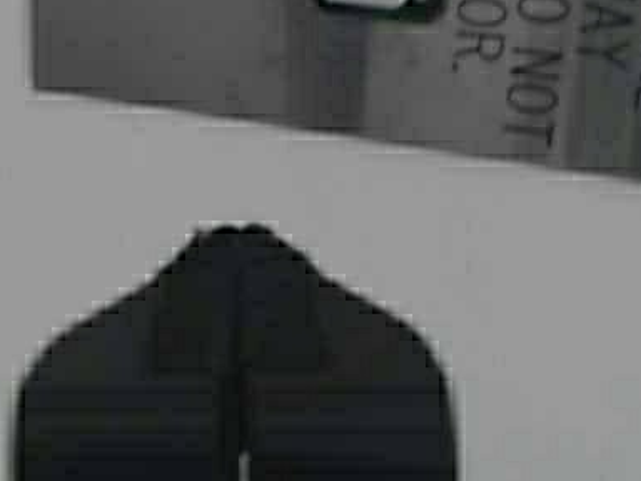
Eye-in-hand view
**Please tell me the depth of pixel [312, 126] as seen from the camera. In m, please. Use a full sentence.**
Measured from the camera, pixel [312, 126] is 0.296 m away.

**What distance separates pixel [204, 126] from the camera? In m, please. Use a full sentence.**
The range from the camera to pixel [204, 126] is 0.311 m.

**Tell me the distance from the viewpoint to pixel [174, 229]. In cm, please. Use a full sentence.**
Looking through the camera, pixel [174, 229] is about 32.1 cm away.

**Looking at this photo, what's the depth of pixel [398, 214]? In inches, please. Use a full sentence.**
Along the camera's viewing axis, pixel [398, 214] is 11.7 in out.

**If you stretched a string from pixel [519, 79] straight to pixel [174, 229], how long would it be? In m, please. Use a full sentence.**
The distance of pixel [519, 79] from pixel [174, 229] is about 0.113 m.

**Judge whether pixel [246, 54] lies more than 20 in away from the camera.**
No

